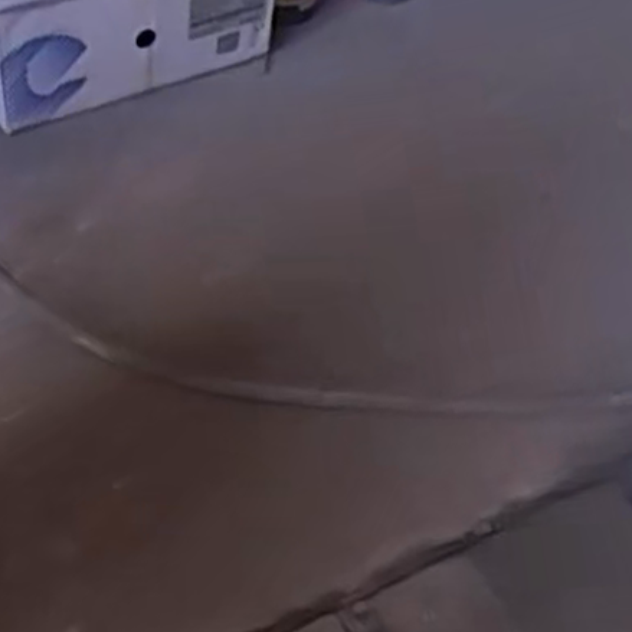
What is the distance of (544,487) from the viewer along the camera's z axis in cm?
96.9

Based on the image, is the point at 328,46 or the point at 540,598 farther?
the point at 328,46

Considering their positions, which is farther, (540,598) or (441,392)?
(441,392)

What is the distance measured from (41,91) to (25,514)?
0.475 m

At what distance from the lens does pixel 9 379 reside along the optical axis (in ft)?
3.085

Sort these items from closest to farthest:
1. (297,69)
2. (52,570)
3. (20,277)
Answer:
(52,570), (20,277), (297,69)

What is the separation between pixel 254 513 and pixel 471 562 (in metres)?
0.183

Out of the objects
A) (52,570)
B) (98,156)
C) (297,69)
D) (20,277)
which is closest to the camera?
(52,570)

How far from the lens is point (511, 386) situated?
3.271 ft

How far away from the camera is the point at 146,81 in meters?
1.176

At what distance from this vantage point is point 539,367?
3.322 ft

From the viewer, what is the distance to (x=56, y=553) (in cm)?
83.9

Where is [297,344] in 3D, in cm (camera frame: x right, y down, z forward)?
(-1.8, 2.7, 100.8)

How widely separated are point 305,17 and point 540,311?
1.616 ft

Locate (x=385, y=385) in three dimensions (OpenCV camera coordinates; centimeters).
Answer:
(6.3, 6.3, 98.3)

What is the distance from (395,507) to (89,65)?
558mm

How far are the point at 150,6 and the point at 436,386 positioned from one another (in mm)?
490

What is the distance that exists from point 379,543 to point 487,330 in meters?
0.241

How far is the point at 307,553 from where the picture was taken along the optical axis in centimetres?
87.9

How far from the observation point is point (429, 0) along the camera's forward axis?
4.435 ft

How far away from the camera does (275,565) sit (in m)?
0.868

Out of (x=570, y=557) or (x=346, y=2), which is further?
(x=346, y=2)

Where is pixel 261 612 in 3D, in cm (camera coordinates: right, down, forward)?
(-4.3, 23.2, 84.3)
